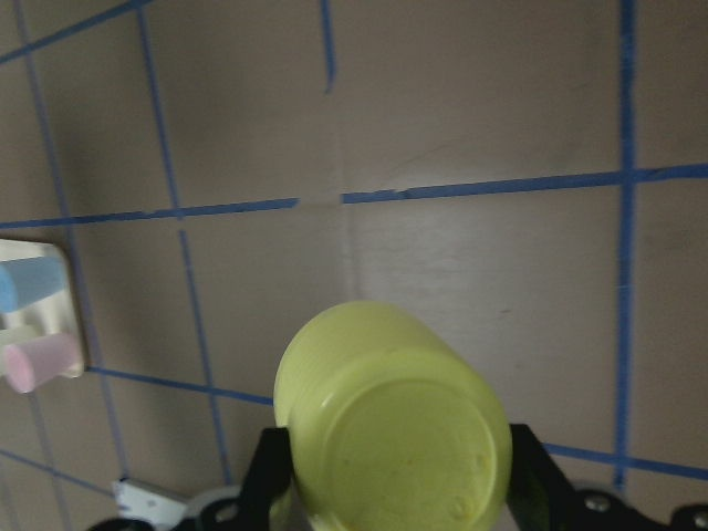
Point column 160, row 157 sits 61.9 cm from the camera.
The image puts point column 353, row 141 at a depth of 48.6 cm.
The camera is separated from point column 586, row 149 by 38.9 cm.
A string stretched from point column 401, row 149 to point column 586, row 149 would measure 15.4 cm.
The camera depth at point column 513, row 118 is 41.0 cm.
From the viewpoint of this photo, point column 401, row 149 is 46.4 cm away.
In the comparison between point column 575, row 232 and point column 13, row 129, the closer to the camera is point column 575, row 232.
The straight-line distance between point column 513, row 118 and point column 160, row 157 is 41.7 cm.
